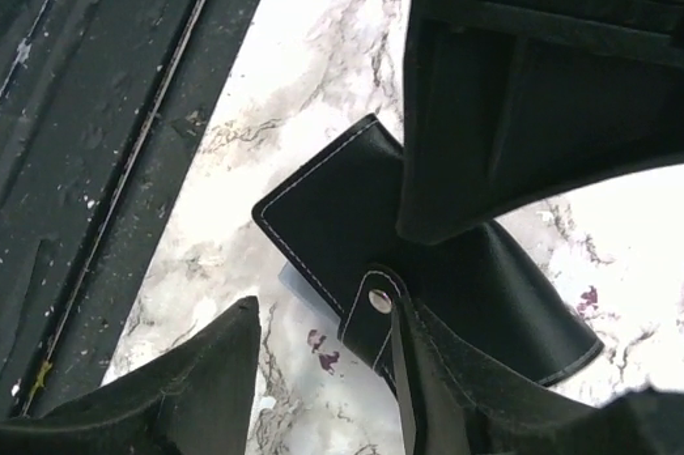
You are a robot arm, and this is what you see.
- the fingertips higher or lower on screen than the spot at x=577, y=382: Higher.
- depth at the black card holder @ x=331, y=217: 17.3 centimeters.
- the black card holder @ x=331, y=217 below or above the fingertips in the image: Above.
